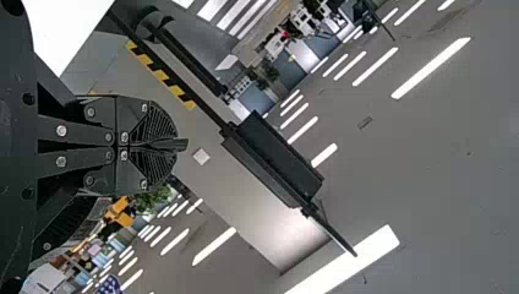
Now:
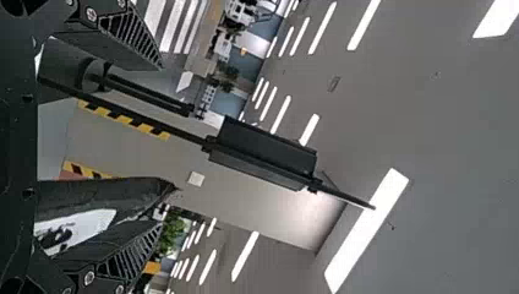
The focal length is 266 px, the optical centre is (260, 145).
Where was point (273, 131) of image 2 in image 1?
[289, 143]
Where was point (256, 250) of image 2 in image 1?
[226, 246]
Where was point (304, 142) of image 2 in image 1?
[314, 165]
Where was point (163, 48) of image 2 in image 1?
[220, 25]
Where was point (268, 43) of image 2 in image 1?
[318, 60]
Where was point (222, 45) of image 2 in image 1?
[274, 45]
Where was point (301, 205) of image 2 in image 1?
[288, 222]
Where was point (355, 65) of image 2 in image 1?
[392, 114]
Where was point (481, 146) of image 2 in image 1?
[486, 241]
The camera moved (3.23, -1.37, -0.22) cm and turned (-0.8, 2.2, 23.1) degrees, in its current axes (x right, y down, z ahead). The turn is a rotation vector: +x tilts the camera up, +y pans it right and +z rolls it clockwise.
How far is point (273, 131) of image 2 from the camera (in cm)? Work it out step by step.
Match in image 1: (289, 143)
Lens distortion: small
Without the rotation = (289, 143) rotated by (0.8, -2.2, -23.1) degrees = (275, 130)
Parallax in x = 275 − 273 = 2 px, too small to triangulate
Depth ≈ 666.3 cm
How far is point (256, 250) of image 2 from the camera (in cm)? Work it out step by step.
Match in image 1: (226, 246)
Lens distortion: small
Without the rotation = (226, 246) rotated by (0.8, -2.2, -23.1) degrees = (258, 249)
Parallax in x = 258 − 256 = 2 px, too small to triangulate
Depth ≈ 470.0 cm
